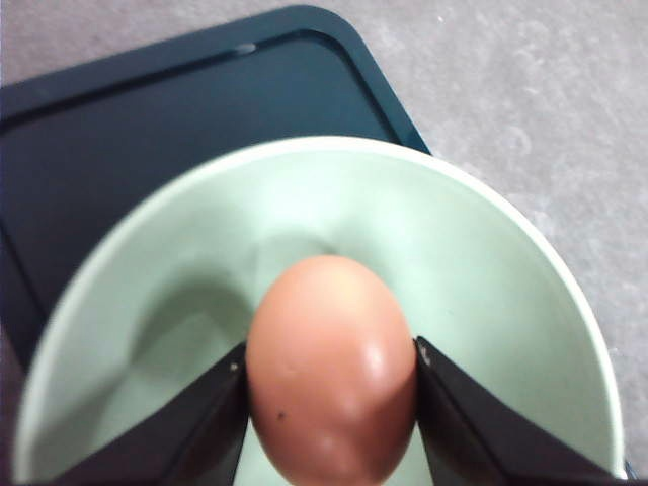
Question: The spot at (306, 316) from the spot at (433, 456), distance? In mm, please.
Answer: Roughly 43 mm

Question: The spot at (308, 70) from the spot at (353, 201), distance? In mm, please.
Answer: Roughly 88 mm

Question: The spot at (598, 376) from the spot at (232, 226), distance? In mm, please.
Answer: Roughly 102 mm

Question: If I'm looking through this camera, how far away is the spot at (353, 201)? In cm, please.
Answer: Roughly 13.8 cm

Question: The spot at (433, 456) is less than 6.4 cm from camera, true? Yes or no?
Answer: No

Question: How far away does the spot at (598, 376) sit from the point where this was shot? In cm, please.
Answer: Roughly 11.6 cm

